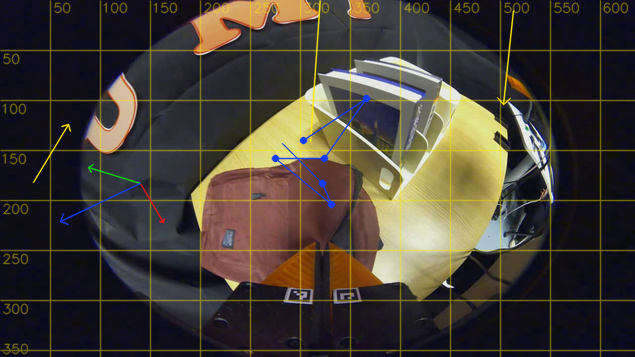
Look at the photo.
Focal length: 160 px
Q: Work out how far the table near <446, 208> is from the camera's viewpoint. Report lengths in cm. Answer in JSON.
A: {"value_cm": 26.7}
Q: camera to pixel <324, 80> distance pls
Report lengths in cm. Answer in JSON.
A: {"value_cm": 20.8}
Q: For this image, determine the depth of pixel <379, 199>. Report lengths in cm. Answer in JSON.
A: {"value_cm": 32.9}
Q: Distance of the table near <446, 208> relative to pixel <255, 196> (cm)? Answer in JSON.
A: {"value_cm": 44.4}
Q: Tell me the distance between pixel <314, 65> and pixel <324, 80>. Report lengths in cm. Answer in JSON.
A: {"value_cm": 35.9}
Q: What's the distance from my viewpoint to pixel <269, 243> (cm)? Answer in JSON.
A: {"value_cm": 30.3}
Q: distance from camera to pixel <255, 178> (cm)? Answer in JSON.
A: {"value_cm": 35.4}
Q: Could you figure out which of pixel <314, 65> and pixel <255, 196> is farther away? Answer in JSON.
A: {"value": "pixel <314, 65>"}
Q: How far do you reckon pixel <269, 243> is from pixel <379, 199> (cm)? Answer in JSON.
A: {"value_cm": 26.2}
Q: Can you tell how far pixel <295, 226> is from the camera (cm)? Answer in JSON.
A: {"value_cm": 30.0}
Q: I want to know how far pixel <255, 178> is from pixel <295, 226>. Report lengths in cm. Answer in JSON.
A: {"value_cm": 16.0}
